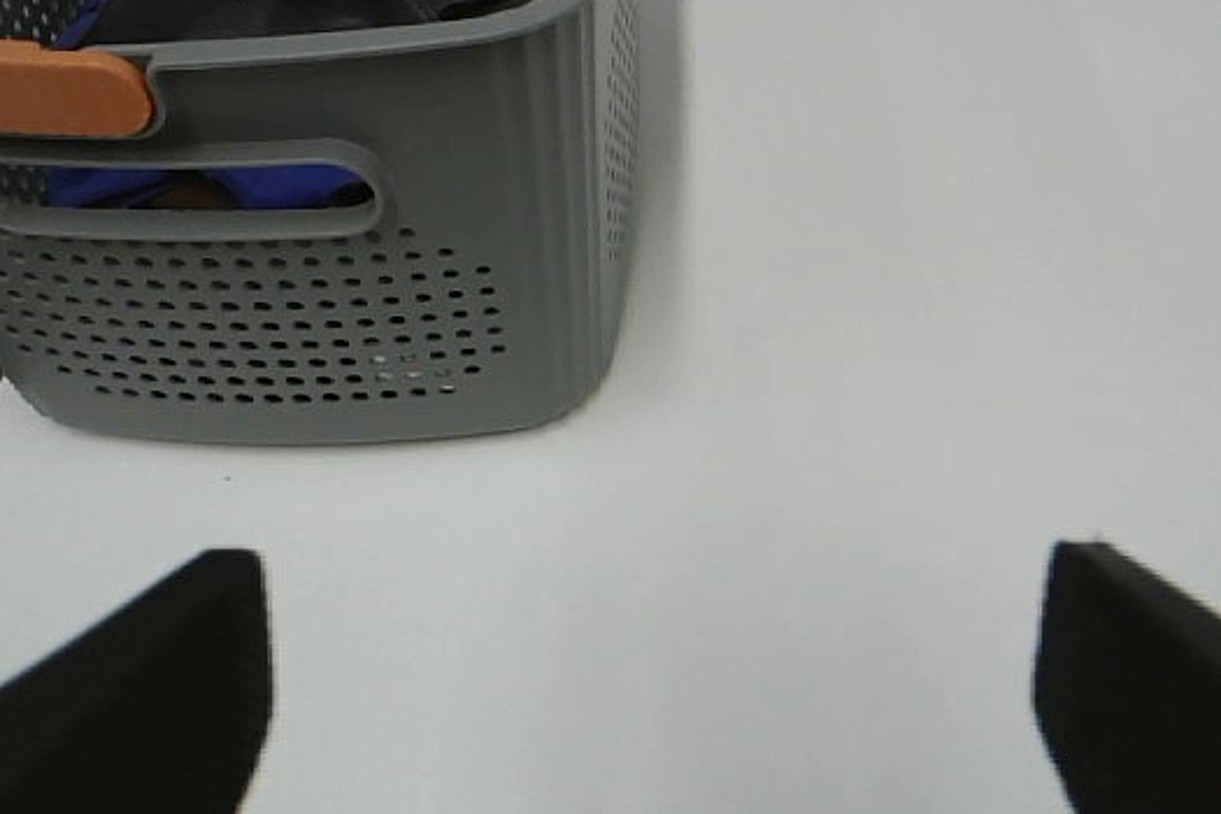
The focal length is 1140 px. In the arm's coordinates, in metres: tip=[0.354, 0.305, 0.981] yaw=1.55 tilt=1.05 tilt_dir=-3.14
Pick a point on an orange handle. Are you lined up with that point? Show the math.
Orange handle: pixel (31, 84)
Where the gripper would land if lowered vertically: below the image
Gap right in the image ~ -0.157 m
Gap up in the image ~ 0.179 m
Image right, in the arm's axes = (cos(yaw), sin(yaw)) = (cos(1.55), sin(1.55)) = (0.021, 1.000)
Image up, in the arm's axes = (-sin(yaw), cos(yaw)) = (-1.000, 0.021)
Move = gap right * image right + gap up * image up = -0.157 * (0.021, 1.000) + 0.179 * (-1.000, 0.021) = (-0.182, -0.153) m
New position = tip + move = (0.354, 0.305) + (-0.182, -0.153) = (0.172, 0.152) m
Length of the move = sqrt((-0.182)**2 + (-0.153)**2) = 0.238 m
Lined up (within 0.02 m)? 0.238 >= 0.02, so no
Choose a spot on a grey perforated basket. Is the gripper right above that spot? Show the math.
Grey perforated basket: pixel (312, 317)
Where the gripper would land if lowered vertically: below the image
Gap right in the image ~ -0.113 m
Gap up in the image ~ 0.189 m
Image right, in the arm's axes = (cos(yaw), sin(yaw)) = (cos(1.55), sin(1.55)) = (0.021, 1.000)
Image up, in the arm's axes = (-sin(yaw), cos(yaw)) = (-1.000, 0.021)
Move = gap right * image right + gap up * image up = -0.113 * (0.021, 1.000) + 0.189 * (-1.000, 0.021) = (-0.191, -0.109) m
New position = tip + move = (0.354, 0.305) + (-0.191, -0.109) = (0.163, 0.196) m
Length of the move = sqrt((-0.191)**2 + (-0.109)**2) = 0.220 m
Lined up (within 0.02 m)? 0.220 >= 0.02, so no
